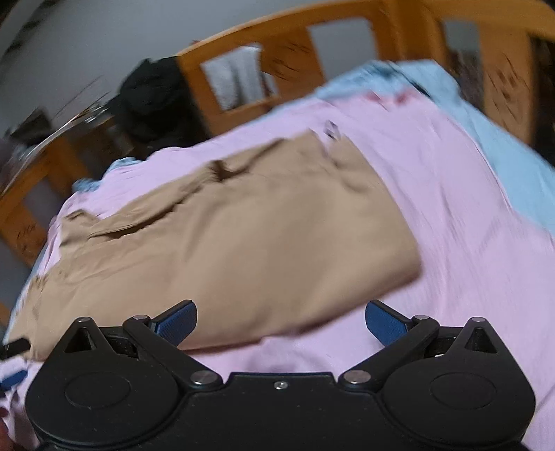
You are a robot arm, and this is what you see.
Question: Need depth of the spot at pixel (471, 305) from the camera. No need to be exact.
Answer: 0.14 m.

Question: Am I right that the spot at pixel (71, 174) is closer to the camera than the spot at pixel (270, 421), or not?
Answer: No.

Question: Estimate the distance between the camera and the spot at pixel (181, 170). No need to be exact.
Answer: 0.49 m.

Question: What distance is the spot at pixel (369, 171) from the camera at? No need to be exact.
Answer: 0.24 m.

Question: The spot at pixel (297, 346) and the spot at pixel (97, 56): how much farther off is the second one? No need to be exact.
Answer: 1.44 m.

